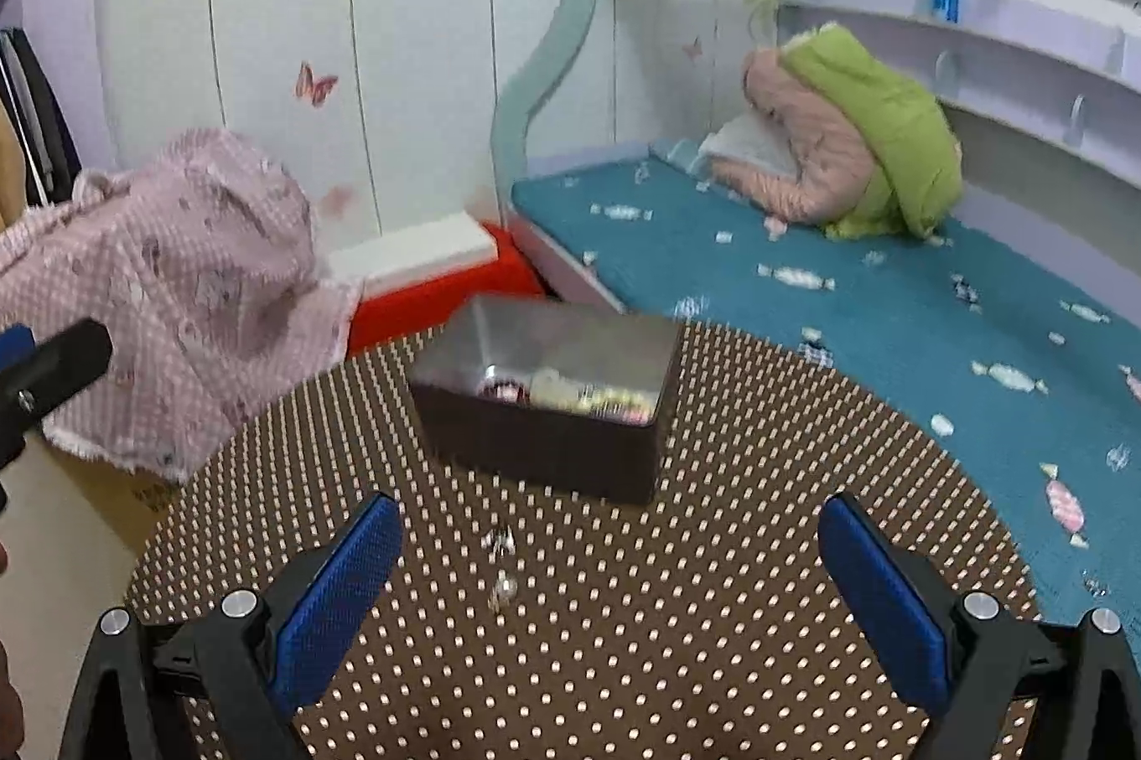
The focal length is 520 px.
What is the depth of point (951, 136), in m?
1.10
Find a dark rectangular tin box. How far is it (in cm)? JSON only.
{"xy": [549, 416], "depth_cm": 25.7}
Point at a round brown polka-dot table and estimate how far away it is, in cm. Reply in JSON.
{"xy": [652, 687], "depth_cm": 19.8}
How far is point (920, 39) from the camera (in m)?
1.18
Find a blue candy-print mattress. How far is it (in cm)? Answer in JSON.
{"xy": [946, 325], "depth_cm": 90.3}
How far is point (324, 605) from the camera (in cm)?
7.2
